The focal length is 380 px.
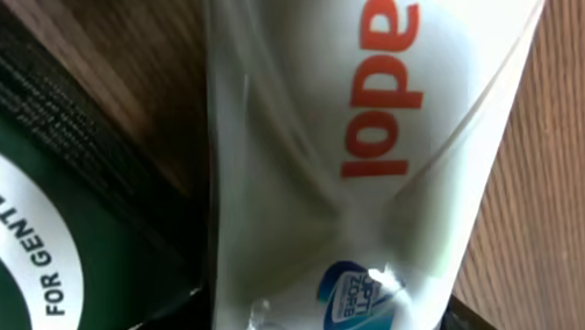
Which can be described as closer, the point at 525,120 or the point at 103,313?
the point at 103,313

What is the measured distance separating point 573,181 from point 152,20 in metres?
0.117

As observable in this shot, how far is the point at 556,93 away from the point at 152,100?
9.6 centimetres

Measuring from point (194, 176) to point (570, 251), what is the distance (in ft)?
0.390

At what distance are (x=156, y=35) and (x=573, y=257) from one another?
138mm

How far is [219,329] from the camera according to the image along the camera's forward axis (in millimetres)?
75

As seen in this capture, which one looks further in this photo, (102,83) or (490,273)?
(490,273)

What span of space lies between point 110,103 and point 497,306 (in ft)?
0.416

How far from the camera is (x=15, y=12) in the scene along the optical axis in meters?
0.069

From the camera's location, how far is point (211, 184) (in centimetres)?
8.3

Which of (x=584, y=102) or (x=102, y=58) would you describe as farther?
(x=584, y=102)

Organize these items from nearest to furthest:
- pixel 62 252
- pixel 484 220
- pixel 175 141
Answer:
pixel 62 252 → pixel 175 141 → pixel 484 220

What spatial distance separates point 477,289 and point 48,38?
12.8cm

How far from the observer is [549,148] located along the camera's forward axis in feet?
0.320

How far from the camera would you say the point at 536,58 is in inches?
3.38

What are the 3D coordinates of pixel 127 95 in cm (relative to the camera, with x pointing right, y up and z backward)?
(-3.2, 1.3, -7.6)

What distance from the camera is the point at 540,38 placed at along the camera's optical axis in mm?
84

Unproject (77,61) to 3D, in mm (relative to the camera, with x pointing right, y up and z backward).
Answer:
(-40, 19, -73)

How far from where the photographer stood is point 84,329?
0.065 meters

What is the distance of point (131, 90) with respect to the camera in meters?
0.076

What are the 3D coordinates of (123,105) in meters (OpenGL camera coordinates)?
(-0.033, 0.012, -0.077)

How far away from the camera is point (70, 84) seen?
73 millimetres

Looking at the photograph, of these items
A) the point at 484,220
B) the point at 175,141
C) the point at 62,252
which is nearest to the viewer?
the point at 62,252
